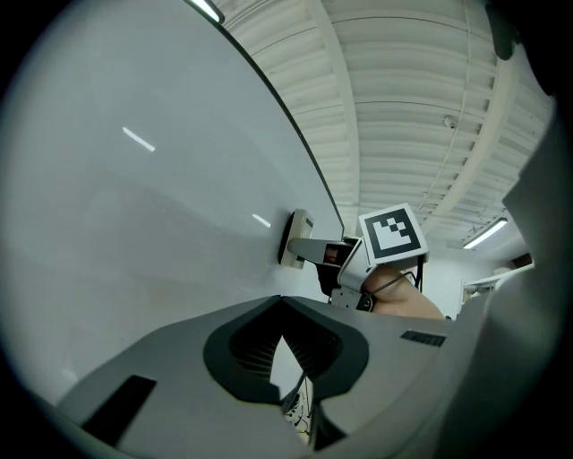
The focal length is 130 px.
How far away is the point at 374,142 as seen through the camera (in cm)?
125.4

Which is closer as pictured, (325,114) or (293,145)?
(293,145)

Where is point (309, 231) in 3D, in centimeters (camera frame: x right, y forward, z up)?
(5.2, 27.4, -1.6)

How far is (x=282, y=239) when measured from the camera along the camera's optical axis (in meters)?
0.28

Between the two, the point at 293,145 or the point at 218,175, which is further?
the point at 293,145

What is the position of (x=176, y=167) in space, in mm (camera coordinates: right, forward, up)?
(-116, 118, 61)

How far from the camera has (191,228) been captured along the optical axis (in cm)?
13.6

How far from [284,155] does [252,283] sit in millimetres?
260

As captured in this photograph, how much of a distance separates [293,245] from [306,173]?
22.0 centimetres

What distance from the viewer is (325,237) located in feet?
1.63

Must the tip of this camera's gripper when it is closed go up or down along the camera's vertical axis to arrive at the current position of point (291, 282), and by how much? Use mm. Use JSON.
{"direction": "down", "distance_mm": 90}

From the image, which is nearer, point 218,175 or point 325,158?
point 218,175

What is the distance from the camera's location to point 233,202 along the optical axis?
0.597 feet

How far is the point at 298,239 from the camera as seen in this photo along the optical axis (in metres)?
0.23

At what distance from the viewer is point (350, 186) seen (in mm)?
2112

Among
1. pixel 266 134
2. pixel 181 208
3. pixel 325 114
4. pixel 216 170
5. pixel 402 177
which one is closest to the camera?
pixel 181 208

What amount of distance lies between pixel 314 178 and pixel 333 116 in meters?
1.34

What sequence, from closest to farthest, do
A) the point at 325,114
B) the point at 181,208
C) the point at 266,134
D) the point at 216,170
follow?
the point at 181,208 → the point at 216,170 → the point at 266,134 → the point at 325,114

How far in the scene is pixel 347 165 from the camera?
1732 mm

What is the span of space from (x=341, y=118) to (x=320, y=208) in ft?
4.54

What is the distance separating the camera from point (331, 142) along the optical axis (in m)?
1.50

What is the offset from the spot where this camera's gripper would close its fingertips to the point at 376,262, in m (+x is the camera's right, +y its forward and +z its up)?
(0.093, 0.018, 0.012)

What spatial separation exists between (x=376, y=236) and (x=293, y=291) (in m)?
0.26

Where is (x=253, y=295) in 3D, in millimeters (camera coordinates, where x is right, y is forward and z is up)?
(-52, 217, -125)

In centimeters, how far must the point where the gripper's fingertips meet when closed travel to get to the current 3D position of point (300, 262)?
15.6

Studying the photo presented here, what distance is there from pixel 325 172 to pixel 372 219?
2.10 metres

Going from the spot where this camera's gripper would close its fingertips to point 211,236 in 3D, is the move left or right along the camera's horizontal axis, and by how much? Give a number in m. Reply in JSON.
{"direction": "left", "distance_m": 0.098}
